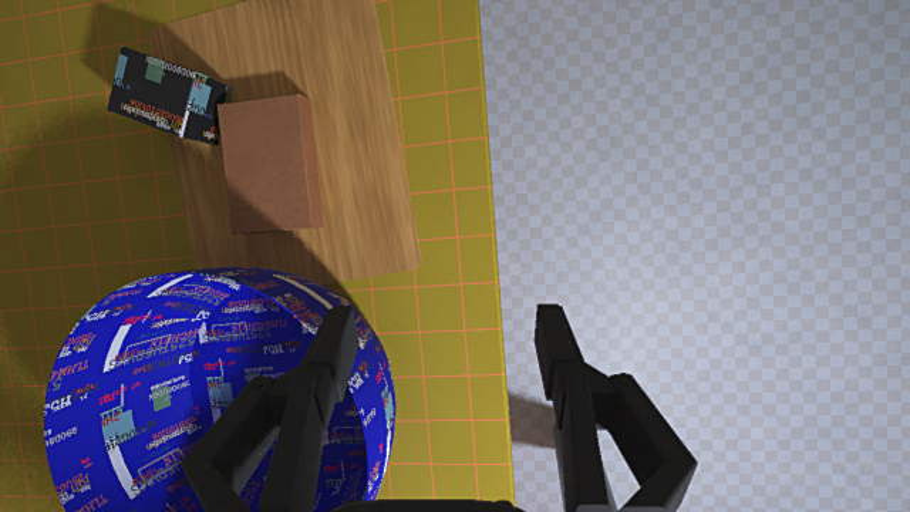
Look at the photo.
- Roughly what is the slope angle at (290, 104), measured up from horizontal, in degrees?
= 1
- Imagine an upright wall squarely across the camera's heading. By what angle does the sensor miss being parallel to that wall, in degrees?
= 80
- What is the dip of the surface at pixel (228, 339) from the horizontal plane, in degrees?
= 0
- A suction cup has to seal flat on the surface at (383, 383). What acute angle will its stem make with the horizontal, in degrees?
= 8
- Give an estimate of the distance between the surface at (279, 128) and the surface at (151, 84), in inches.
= 4.2
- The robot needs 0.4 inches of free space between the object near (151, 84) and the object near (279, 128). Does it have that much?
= no
